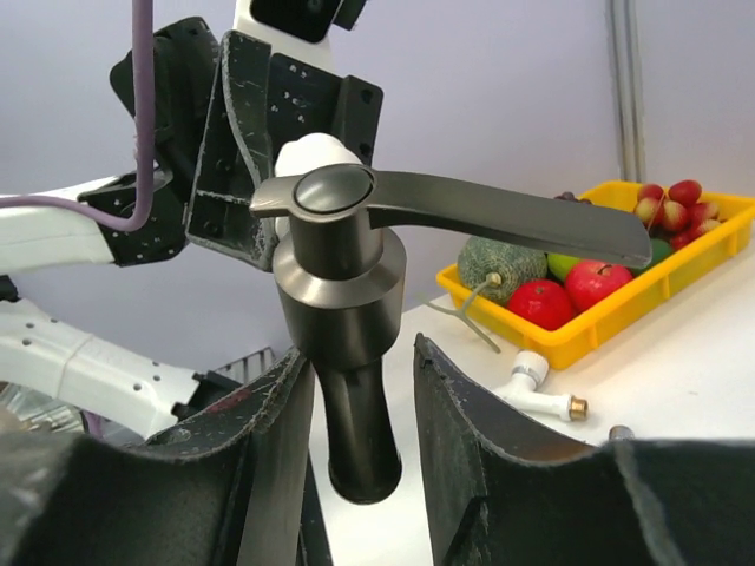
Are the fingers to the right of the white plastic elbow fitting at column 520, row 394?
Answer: no
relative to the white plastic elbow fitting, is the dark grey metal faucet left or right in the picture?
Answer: left
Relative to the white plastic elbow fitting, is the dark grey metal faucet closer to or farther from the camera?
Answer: closer
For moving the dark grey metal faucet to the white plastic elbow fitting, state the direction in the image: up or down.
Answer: down
